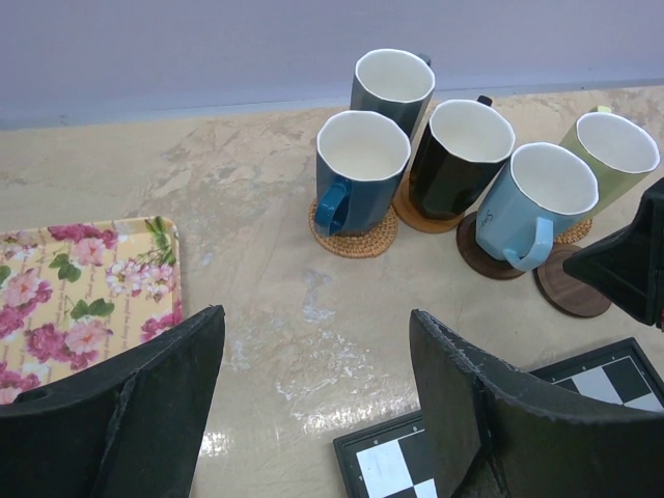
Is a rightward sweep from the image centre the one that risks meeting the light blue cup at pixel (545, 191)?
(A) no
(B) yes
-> (B)
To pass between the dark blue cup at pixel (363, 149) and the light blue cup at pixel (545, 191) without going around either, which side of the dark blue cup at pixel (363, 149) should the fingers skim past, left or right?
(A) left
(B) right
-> (B)
